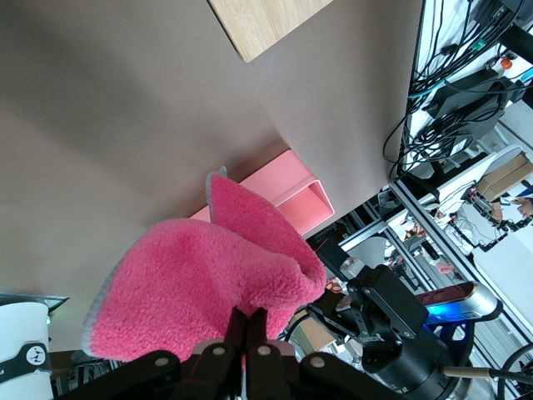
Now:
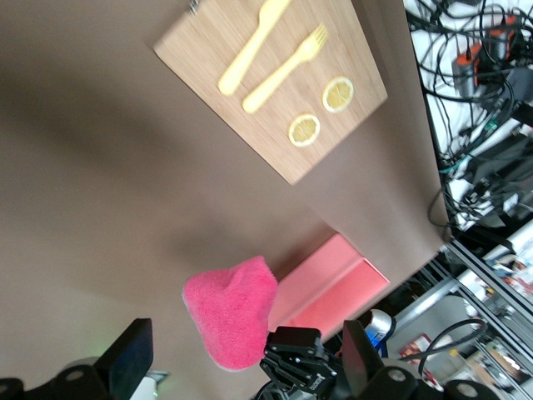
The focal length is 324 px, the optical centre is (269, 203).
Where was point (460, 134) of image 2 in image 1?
[443, 51]
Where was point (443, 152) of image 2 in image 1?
[419, 72]
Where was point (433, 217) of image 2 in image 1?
[387, 150]
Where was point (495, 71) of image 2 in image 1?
out of view
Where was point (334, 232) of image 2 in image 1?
[286, 148]
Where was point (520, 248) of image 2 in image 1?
[443, 199]
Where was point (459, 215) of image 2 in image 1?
[409, 154]
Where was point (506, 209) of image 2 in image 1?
[452, 154]
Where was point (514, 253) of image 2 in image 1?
[438, 203]
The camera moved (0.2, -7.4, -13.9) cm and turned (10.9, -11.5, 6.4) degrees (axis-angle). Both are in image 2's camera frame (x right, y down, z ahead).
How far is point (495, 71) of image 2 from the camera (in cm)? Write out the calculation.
Match in image 1: out of view, so can't triangulate
Estimated depth ≈ 63.1 cm
